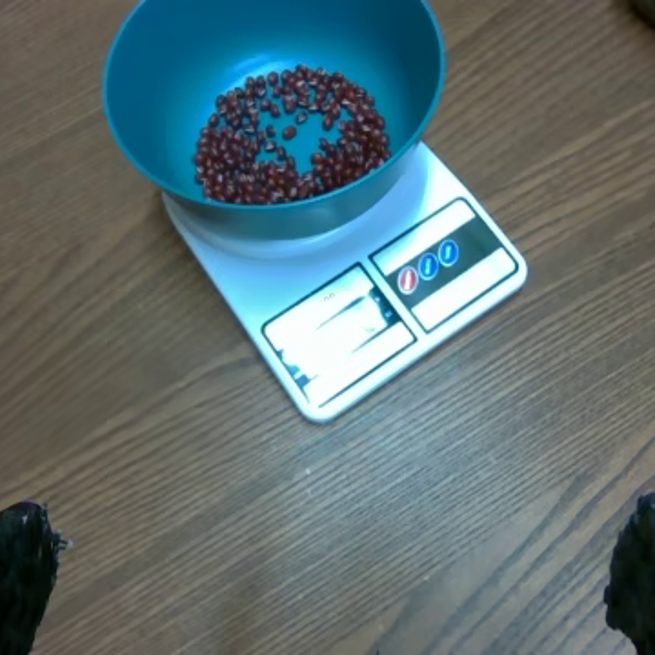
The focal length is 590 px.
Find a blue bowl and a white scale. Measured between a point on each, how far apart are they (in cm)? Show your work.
Blue bowl: at (191, 44), depth ≈ 33.5 cm
White scale: at (350, 299), depth ≈ 32.8 cm
Gap in the image plane ≈ 17.1 cm
Depth gap = 33.5 - 32.8 = 0.7 cm
Distance = √(gap in the image plane² + depth gap²) = √(17.1² + 0.7²) = 17.1 cm
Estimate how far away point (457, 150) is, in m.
0.383
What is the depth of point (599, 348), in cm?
33.0
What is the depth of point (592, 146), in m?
0.378
